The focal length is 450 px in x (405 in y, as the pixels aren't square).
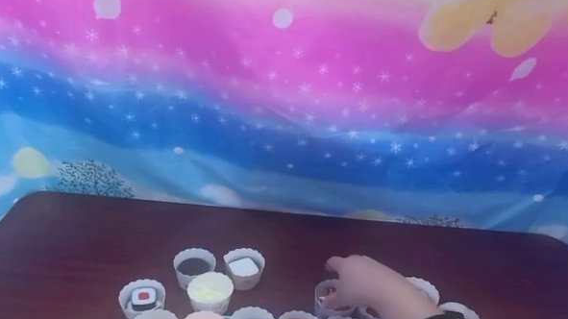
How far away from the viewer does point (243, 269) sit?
65.7cm

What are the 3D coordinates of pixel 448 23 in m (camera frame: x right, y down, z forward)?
(0.210, -0.194, 0.609)

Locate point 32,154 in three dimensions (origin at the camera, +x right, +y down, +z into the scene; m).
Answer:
(-0.446, -0.009, 0.784)

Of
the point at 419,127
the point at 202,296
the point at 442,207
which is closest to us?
the point at 202,296

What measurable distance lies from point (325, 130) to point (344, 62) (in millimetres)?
110

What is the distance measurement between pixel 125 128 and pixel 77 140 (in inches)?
4.19

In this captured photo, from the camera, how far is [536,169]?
78.6 centimetres

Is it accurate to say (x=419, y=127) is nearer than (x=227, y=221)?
Yes

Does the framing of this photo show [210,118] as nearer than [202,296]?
No

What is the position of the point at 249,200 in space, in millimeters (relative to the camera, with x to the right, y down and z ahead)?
(-63, 85, 824)

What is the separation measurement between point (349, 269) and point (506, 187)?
1.339 feet

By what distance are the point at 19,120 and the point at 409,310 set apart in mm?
682

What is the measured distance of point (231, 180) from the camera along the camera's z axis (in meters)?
0.772

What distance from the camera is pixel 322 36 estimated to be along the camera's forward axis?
2.082ft

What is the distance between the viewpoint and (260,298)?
654mm

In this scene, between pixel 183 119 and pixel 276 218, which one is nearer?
pixel 183 119

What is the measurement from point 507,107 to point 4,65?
0.772m

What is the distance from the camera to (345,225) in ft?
2.904

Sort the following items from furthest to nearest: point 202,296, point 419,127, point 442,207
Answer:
1. point 442,207
2. point 419,127
3. point 202,296

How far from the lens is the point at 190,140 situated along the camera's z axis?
0.763 meters

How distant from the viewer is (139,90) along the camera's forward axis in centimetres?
69.6

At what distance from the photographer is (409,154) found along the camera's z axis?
2.433 feet

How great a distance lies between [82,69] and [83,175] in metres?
0.245
